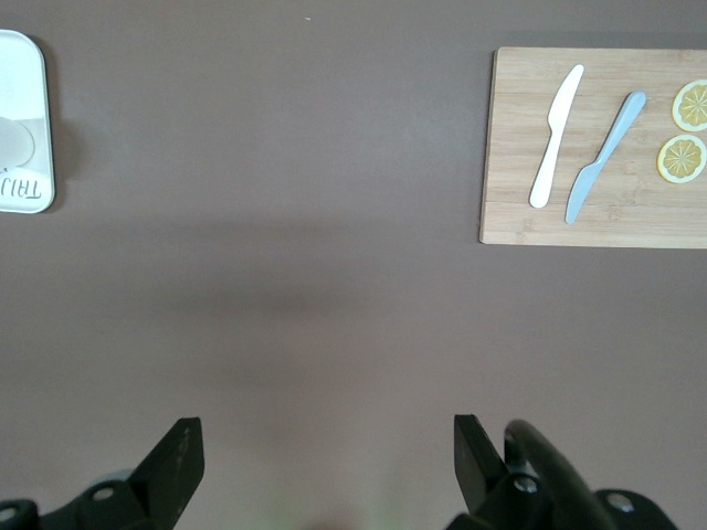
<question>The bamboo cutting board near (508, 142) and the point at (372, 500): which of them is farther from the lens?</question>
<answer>The more distant is the point at (372, 500).</answer>
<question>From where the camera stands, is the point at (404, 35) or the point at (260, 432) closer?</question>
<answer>The point at (404, 35) is nearer.</answer>
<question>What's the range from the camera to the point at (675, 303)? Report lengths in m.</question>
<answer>About 0.585m.</answer>
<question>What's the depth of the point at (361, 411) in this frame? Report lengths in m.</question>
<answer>Somewhere near 0.626m.</answer>
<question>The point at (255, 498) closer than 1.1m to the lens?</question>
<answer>yes</answer>
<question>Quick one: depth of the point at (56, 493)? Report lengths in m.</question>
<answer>The point at (56, 493) sits about 0.663m away.</answer>
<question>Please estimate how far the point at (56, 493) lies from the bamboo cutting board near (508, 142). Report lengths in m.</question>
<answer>Straight line: 0.843m.</answer>
